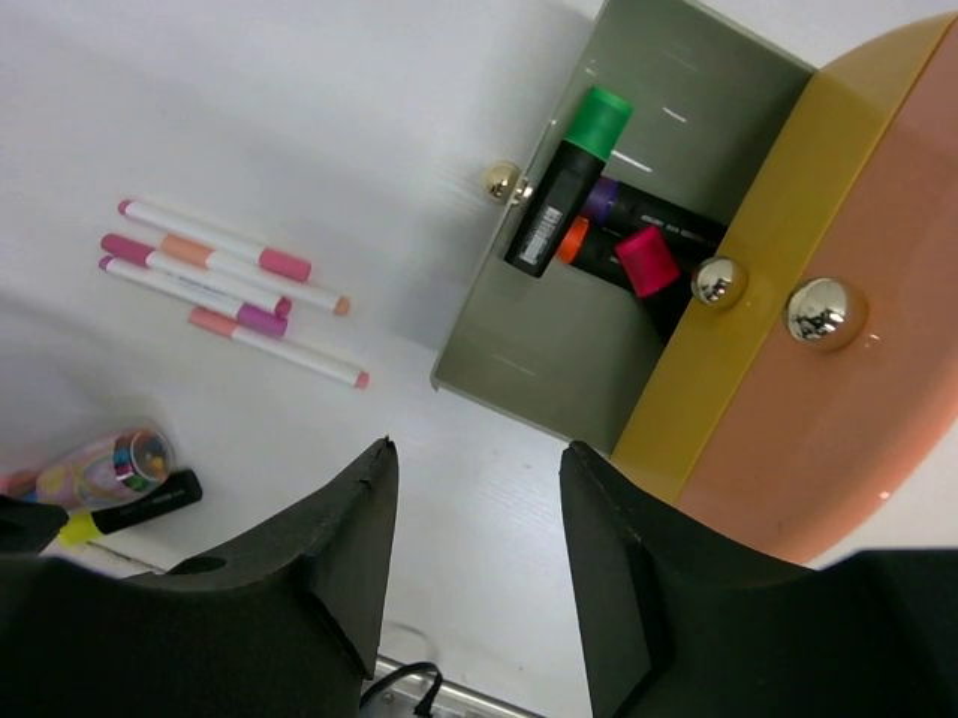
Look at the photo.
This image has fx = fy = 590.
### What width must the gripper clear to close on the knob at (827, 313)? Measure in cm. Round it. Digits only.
2

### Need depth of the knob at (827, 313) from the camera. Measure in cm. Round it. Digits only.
17

